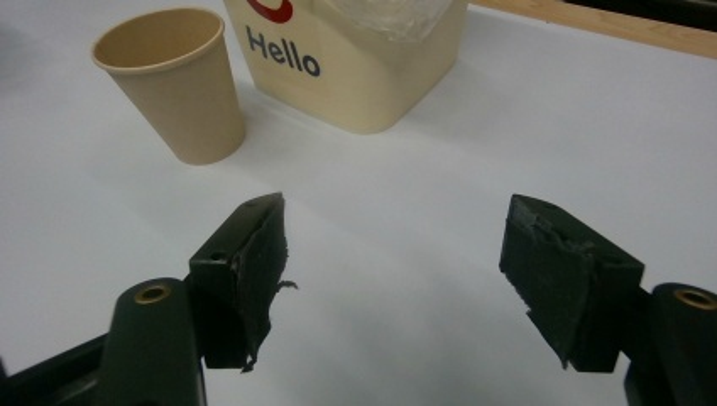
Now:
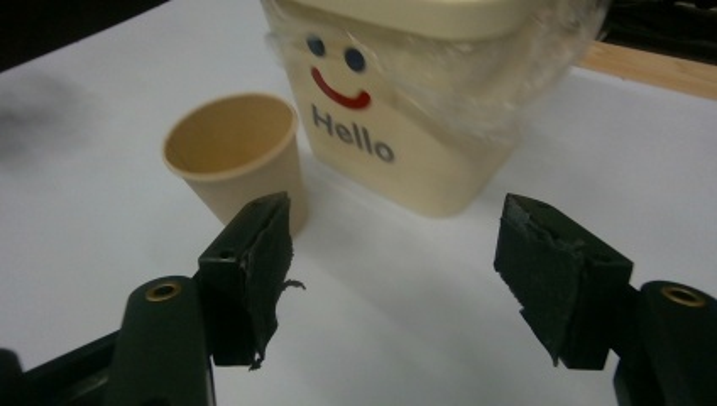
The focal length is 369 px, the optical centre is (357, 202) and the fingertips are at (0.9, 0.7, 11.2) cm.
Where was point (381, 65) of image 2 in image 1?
out of view
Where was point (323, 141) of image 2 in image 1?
[260, 65]
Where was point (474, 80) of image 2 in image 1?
out of view
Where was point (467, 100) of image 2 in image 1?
out of view
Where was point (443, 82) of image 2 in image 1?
out of view
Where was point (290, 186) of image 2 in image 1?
[221, 97]
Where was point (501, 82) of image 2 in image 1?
out of view
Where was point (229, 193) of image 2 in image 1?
[157, 90]
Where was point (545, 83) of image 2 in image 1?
out of view
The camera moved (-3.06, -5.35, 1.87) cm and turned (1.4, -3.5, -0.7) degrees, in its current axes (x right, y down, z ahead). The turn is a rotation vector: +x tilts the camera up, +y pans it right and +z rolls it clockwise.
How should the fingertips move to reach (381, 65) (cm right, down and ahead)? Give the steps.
Match in image 1: out of view, so can't triangulate
Depth by eye ≈ 17.7 cm
Right of the camera = (x − centre x) × depth / focal length = (381 − 357) × 17.7 / 369 = 1.2 cm
Down from the camera = (y − centre y) × depth / focal length = (65 − 202) × 17.7 / 369 = -6.6 cm
From the fingertips = (right, down, depth) − fingertips = (1.2, -6.6, 17.7) − (0.9, 0.7, 11.2) = (0.3, -7.3, 6.5) cm
Would the fingertips close on that exact spot? no
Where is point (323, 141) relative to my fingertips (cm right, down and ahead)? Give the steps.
Match in image 1: (260, 65)
Lens distortion: small
Corrected for the turn = (260, 65) rotated by (-1.4, 3.5, 0.7) degrees = (286, 76)
Shift in y = 76 − 141 = -65 px
Pixels from centre = 76 − 202 = -126 px
Depth = (focal length × move down − pixels from centre × move ahead) / shift = (369 × (-5.35) − (-126) × 1.87) / (-65) = (-1974.15 − (-235.62)) / (-65) = -1738.53 / (-65) = 26.7 cm
Right of the camera = (x − centre x) × depth / focal length = (323 − 357) × 26.7 / 369 = -2.5 cm
Down from the camera = (y − centre y) × depth / focal length = (141 − 202) × 26.7 / 369 = -4.4 cm
From the fingertips = (right, down, depth) − fingertips = (-2.5, -4.4, 26.7) − (0.9, 0.7, 11.2) = (-3.4, -5.1, 15.5) cm
Would the fingertips close on that exact spot? no
